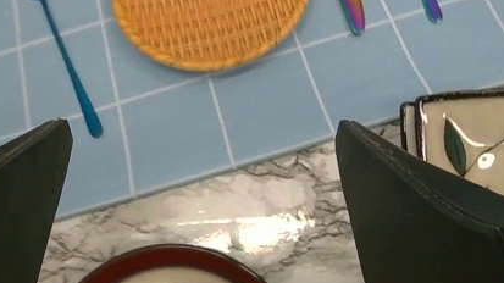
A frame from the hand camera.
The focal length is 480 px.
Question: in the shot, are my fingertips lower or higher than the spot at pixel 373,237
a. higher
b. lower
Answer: a.

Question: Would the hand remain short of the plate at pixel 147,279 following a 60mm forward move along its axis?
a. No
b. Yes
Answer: a.

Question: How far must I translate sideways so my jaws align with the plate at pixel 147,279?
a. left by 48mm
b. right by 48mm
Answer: a.

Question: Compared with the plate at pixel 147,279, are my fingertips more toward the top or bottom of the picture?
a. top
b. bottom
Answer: a.

